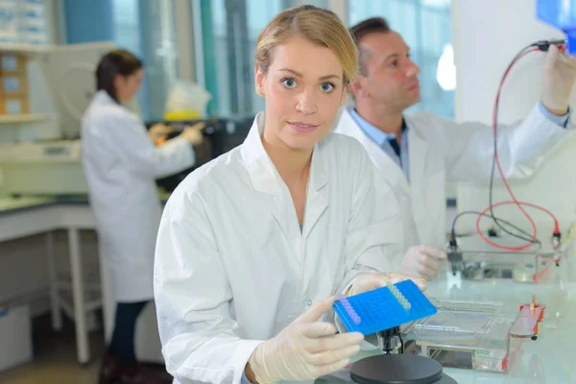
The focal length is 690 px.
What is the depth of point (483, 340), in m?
0.987
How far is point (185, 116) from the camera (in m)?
3.205
